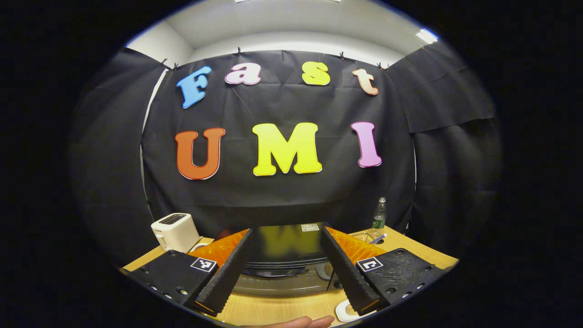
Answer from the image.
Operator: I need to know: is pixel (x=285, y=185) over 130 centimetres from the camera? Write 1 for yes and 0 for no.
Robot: 0
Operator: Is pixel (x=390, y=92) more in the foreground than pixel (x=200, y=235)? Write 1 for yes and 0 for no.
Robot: 0
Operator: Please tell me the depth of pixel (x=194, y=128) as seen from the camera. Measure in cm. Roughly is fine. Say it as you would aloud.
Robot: sixty-three centimetres
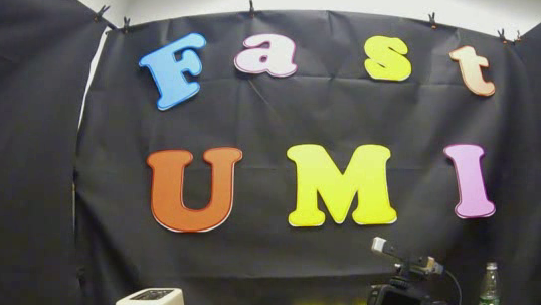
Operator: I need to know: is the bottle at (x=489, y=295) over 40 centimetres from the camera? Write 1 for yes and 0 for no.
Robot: 1
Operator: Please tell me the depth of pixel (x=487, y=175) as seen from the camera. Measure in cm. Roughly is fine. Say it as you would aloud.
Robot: eighty-eight centimetres
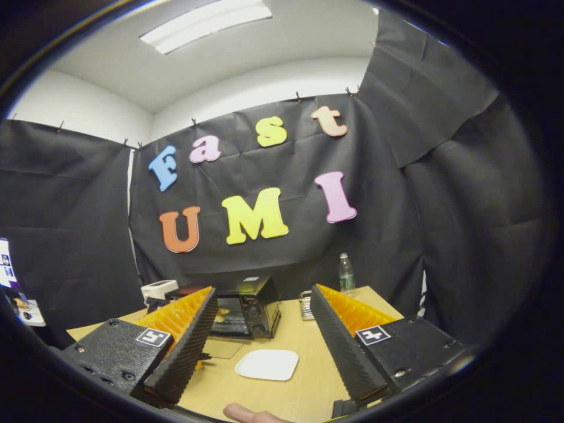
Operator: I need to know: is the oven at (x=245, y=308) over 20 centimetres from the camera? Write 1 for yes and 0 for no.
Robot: 1
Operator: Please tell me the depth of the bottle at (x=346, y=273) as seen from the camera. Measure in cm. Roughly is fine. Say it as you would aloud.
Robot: seventy-one centimetres
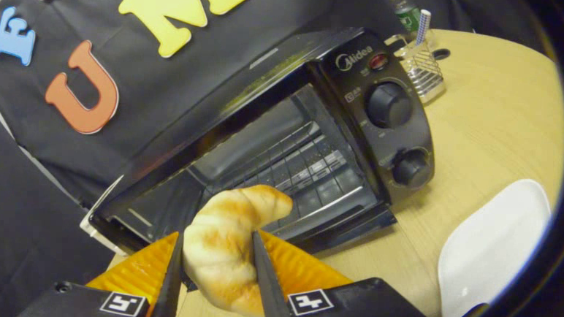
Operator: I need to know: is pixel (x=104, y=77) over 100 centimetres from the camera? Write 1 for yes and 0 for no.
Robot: 0
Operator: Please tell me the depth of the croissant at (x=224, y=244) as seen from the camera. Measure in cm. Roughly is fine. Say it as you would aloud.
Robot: twelve centimetres
